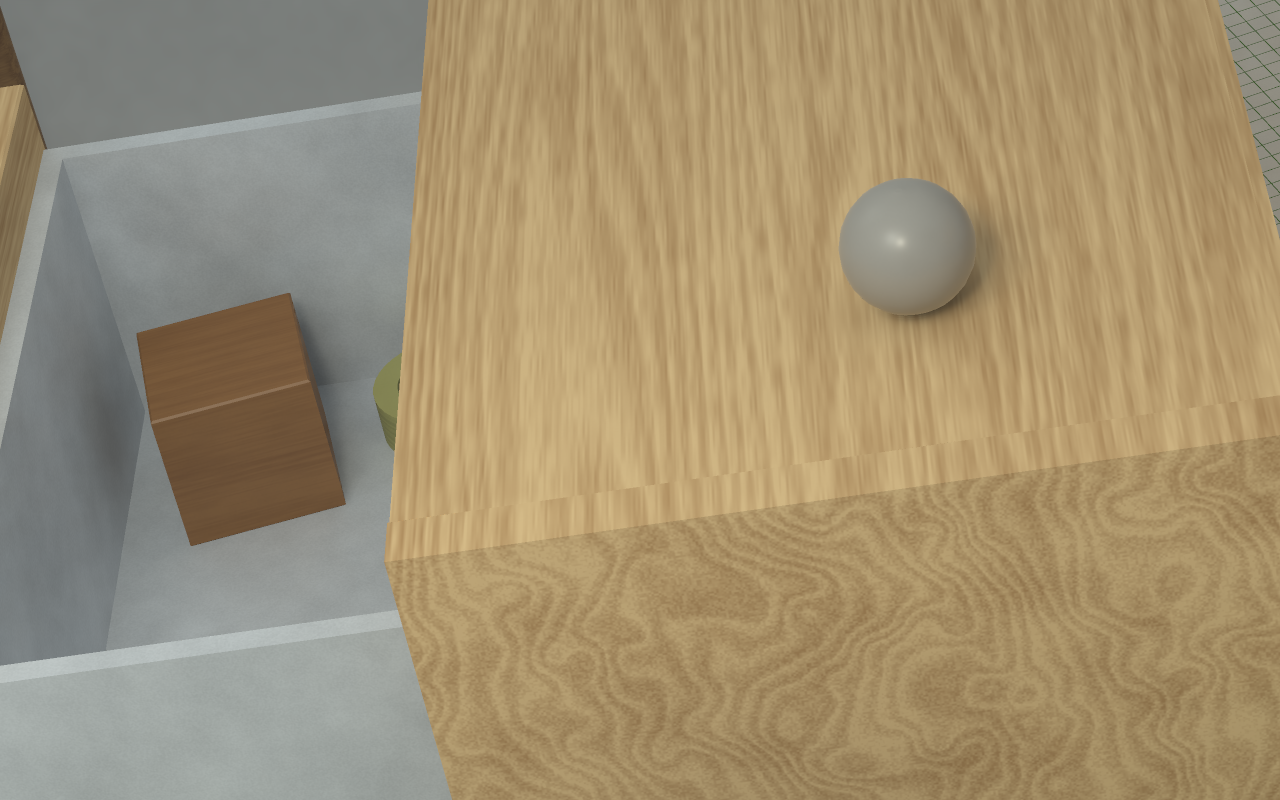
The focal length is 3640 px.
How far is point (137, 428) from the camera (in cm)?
135.8
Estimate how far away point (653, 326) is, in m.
1.08
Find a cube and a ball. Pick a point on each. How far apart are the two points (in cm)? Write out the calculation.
Cube: at (239, 419), depth ~ 127.5 cm
Ball: at (907, 246), depth ~ 103.4 cm
Offset in the image plane ~ 22.2 cm
Depth offset = 127.5 - 103.4 = 24.1 cm
Straight-line distance = sqrt(offset in the image plane**2 + depth offset**2) = sqrt(22.2**2 + 24.1**2) = 32.8 cm
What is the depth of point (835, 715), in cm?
104.9
